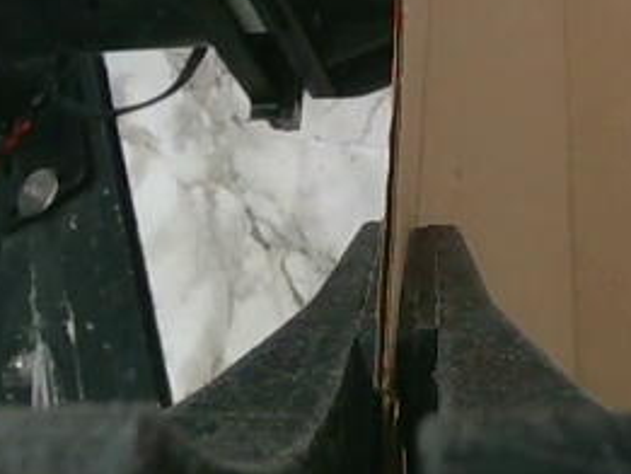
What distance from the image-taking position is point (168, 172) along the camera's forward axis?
53.9 centimetres

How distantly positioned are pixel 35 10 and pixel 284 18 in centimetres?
8.3

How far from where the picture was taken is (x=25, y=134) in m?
0.61

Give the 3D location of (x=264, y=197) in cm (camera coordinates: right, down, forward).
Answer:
(-2.5, -2.1, 49.2)

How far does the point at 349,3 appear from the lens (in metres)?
0.31

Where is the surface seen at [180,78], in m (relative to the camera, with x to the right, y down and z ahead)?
(-0.076, -0.091, 0.551)

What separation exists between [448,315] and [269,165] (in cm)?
40.0

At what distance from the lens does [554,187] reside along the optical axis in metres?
0.23

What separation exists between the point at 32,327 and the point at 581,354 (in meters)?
0.39

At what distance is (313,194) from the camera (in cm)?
47.5

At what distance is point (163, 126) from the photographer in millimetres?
554

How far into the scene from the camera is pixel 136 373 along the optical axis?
49.7 cm

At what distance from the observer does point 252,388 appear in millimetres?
86

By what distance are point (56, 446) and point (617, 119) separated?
0.798ft

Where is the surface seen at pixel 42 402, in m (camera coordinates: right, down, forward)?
(-0.136, 0.082, 0.520)

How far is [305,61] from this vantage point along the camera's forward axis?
32.1 cm

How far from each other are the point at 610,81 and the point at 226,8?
0.12 metres

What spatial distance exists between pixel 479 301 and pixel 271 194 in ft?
1.27
